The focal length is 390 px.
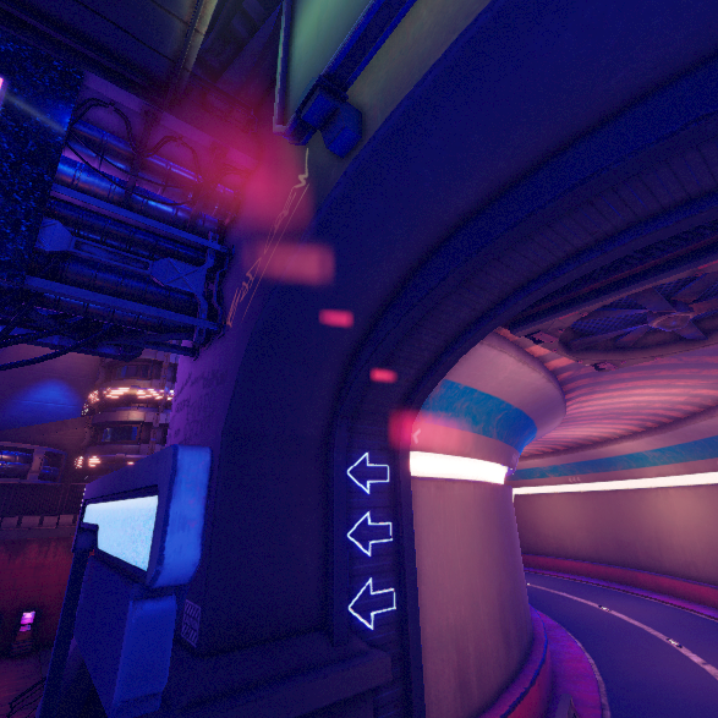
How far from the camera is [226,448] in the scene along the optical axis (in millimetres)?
8046

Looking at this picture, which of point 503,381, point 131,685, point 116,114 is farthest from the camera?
point 503,381

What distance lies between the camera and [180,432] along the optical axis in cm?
1059

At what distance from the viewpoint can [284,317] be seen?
26.3ft

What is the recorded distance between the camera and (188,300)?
9.58m

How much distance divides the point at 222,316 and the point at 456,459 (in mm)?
9555

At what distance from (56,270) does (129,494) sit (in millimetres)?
6645

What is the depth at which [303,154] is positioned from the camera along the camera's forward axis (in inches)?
302

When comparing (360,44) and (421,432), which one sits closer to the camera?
(360,44)

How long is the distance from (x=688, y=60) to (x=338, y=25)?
15.7 ft

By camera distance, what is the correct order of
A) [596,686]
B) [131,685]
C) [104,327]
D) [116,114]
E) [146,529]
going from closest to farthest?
[131,685] < [146,529] < [116,114] < [104,327] < [596,686]

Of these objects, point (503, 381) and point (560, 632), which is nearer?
point (503, 381)

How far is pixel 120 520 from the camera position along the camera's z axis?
3893mm

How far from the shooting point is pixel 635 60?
4755 millimetres

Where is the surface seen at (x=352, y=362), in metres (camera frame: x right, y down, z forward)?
(-0.14, 0.08, 9.38)

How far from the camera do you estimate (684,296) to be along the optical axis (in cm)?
887

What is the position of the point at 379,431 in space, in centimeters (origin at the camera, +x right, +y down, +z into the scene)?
(57, 192, 1053)

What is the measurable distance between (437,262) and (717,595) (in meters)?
33.2

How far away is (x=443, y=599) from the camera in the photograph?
37.4 feet

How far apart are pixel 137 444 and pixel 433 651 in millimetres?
24577

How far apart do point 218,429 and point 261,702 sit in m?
4.68

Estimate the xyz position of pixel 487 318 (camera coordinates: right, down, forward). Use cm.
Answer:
(302, -96, 911)

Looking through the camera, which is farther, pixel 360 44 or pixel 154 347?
pixel 154 347
